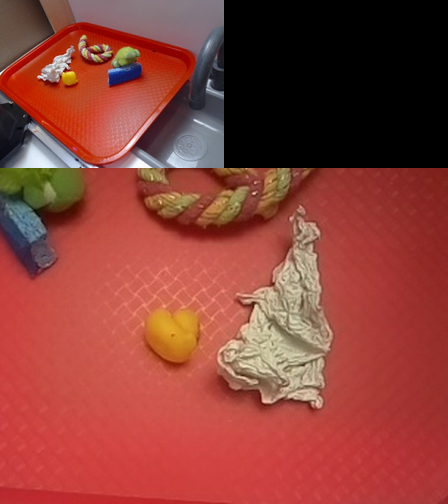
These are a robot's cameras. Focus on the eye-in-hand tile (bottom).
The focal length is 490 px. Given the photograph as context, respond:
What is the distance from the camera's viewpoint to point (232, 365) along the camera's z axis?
11.17 inches

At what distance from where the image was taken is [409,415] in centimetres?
30.6

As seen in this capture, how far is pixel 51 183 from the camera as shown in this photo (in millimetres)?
273

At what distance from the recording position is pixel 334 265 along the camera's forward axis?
0.316 m

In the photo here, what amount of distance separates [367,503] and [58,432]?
0.623 feet

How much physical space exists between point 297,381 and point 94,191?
0.172m

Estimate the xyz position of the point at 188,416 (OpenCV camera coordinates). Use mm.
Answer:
(-20, 48, 288)

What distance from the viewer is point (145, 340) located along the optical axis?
292 mm

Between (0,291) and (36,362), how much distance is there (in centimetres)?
5.0

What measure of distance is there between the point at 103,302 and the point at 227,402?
0.317 ft

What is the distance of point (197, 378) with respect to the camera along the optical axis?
0.960 ft

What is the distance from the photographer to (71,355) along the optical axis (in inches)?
11.24

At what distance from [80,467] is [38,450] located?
2.7 centimetres

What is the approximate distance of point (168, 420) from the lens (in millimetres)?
286

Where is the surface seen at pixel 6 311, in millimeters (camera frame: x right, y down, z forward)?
(-132, -17, 285)

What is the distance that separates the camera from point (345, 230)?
0.322 meters

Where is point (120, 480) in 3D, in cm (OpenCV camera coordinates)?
(-6.0, 8.5, 27.5)

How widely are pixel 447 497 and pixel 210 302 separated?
18.5 centimetres
